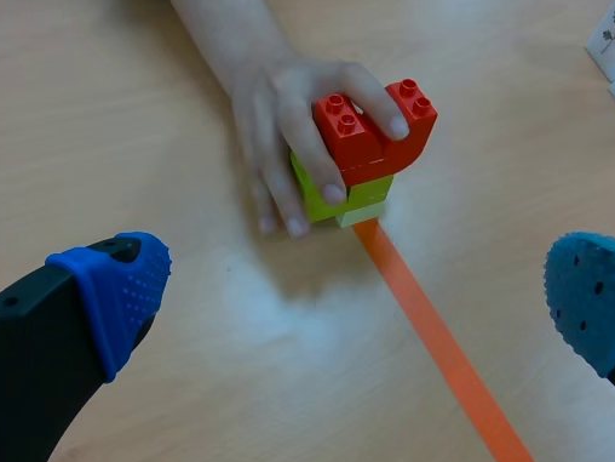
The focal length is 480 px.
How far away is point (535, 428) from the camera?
10.52 inches

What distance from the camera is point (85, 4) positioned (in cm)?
42.1

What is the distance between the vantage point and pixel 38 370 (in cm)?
7.6

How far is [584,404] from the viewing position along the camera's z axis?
0.276m

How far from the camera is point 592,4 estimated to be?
492 millimetres

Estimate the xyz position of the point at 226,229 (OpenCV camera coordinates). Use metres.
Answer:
(-0.053, -0.001, 0.317)

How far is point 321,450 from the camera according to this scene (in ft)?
0.830

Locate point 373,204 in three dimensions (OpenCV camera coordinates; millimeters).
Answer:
(44, -18, 315)

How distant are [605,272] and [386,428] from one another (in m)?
0.202

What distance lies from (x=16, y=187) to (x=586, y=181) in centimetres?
41.6

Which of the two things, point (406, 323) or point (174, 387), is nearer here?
point (174, 387)

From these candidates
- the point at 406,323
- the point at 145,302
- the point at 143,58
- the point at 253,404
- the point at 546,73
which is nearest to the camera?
the point at 145,302

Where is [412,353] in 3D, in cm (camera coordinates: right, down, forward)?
(6.3, 7.4, 28.5)

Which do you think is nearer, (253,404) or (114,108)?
(253,404)

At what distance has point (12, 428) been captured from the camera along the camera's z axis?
7.1 cm

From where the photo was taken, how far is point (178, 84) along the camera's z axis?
381mm

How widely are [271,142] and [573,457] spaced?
0.822ft

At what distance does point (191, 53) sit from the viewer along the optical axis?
0.399 meters

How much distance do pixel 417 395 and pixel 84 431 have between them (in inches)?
7.13

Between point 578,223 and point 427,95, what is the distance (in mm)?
157

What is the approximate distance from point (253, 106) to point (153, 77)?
12.9 cm

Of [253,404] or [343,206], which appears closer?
[253,404]

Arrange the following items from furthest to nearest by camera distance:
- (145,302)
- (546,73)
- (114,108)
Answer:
1. (546,73)
2. (114,108)
3. (145,302)
